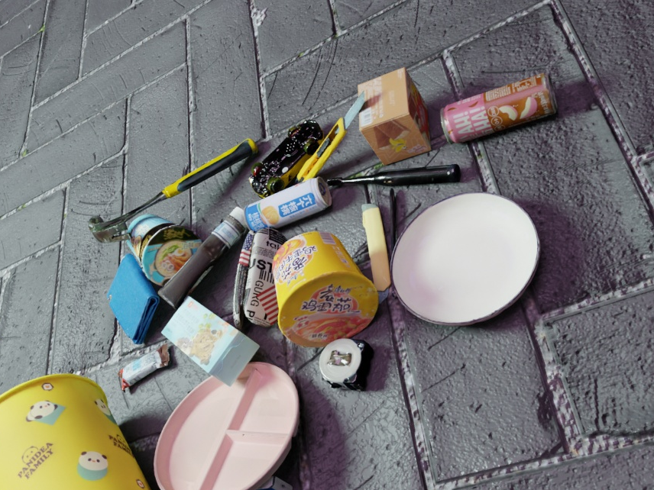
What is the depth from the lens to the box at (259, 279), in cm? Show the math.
Edges: (264, 228), (253, 324)
Physical span across the line of sight: about 15.0 cm
Span in pixels = sqrt((264 - 253)^2 + (324 - 228)^2) = 97 px
Focal length: about 700 px
Depth = focal length * physical span / span in pixels = 700 * 15.0 / 97 = 108.2 cm
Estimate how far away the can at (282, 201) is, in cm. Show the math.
Edges: (246, 223), (329, 190)
Physical span across the line of sight: about 14.2 cm
Span in pixels = sqrt((329 - 246)^2 + (223 - 190)^2) = 89 px
Depth = focal length * physical span / span in pixels = 700 * 14.2 / 89 = 111.7 cm
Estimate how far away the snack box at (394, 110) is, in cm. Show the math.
Edges: (376, 77), (407, 158)
Physical span across the line of sight: about 13.0 cm
Span in pixels = sqrt((407 - 376)^2 + (158 - 77)^2) = 87 px
Depth = focal length * physical span / span in pixels = 700 * 13.0 / 87 = 104.6 cm
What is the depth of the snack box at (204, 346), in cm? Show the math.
Edges: (172, 315), (244, 367)
Physical span across the line of sight: about 13.4 cm
Span in pixels = sqrt((244 - 172)^2 + (367 - 315)^2) = 89 px
Depth = focal length * physical span / span in pixels = 700 * 13.4 / 89 = 105.4 cm
